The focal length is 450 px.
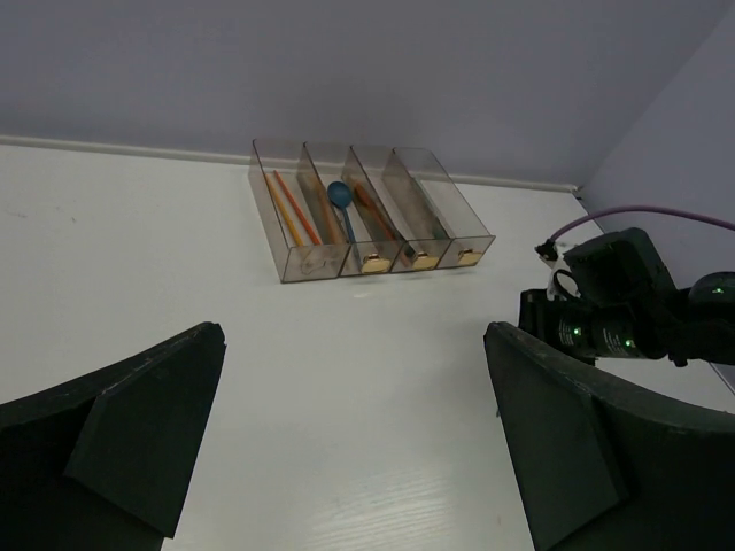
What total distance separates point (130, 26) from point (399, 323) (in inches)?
18.83

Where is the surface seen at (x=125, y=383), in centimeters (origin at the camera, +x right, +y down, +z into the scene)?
(-5.1, 2.1, 9.3)

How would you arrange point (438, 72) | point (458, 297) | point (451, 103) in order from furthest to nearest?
point (451, 103)
point (438, 72)
point (458, 297)

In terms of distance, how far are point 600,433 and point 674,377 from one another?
73.5 cm

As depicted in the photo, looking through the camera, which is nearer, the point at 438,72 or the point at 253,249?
the point at 253,249

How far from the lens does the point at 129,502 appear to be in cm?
9.4

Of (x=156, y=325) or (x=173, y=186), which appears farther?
(x=173, y=186)

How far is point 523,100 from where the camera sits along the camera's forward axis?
0.77 metres

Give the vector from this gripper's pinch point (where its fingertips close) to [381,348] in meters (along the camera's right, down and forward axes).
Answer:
(0.019, 0.063, 0.389)

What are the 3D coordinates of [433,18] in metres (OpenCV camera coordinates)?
(0.087, -0.364, 0.616)

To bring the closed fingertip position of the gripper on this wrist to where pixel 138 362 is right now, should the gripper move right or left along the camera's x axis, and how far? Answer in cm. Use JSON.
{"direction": "left", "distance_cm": 4.9}

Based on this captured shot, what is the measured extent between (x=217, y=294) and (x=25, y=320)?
18.0 centimetres

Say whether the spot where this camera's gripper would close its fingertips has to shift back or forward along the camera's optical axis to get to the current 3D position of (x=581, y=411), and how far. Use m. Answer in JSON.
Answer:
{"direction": "back", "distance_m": 0.065}

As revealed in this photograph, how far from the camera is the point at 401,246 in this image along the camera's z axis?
1.914ft

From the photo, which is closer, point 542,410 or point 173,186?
point 542,410

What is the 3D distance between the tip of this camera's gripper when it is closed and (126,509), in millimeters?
79

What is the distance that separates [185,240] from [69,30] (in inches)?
10.54

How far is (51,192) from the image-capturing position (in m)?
0.54

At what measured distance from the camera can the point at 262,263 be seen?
0.57 m

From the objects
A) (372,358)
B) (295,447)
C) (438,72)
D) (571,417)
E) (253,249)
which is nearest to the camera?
(571,417)

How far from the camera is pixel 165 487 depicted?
110 millimetres

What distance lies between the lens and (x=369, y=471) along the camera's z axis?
437 mm

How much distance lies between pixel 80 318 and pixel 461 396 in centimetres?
41.7

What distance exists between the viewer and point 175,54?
1.838 feet

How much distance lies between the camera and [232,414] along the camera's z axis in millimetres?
431

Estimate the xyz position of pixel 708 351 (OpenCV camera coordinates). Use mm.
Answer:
(269, 55, 354)

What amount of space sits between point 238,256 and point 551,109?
617 millimetres
